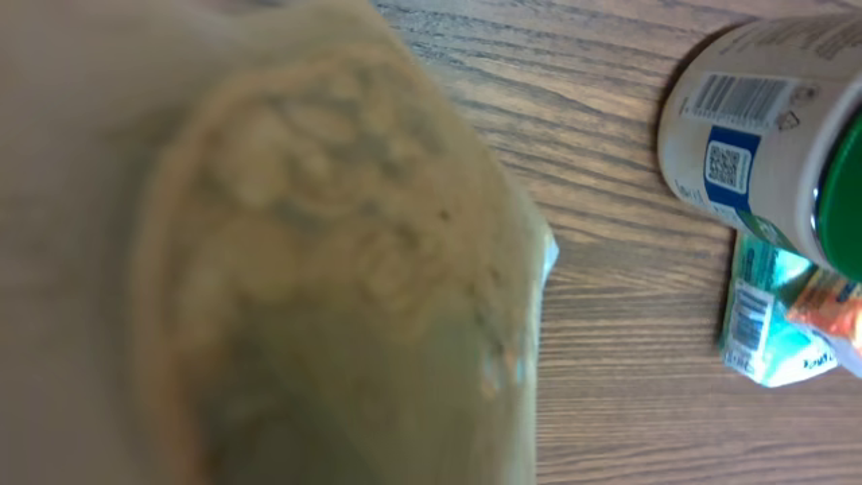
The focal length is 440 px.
When listing objects in order starting from the image's left edge, does the teal packet at (776, 354) come before or after the gripper?
Options: before | after
after
Is the horizontal gap from the jar at (761, 115) to the left edge bigger than half the image width?
Options: yes | no
yes
Moving the teal packet at (776, 354) the greatest distance sideways to touch a side border, which border, right or left, would it touch?
Options: right | left
left
Would taping a card over the left half of the image leave the jar at (761, 115) mostly uncovered?
Options: yes | no
yes
